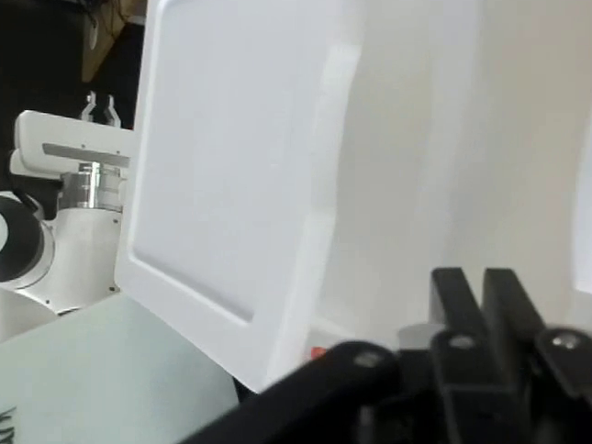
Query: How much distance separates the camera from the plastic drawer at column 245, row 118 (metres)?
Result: 0.414 m.
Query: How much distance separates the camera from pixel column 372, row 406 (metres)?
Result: 0.115 m.
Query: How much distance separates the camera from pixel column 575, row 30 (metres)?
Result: 0.301 m.
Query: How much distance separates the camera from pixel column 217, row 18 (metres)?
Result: 0.467 m.
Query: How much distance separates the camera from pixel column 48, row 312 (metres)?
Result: 0.989 m.
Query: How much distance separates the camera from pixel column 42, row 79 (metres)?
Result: 2.063 m.
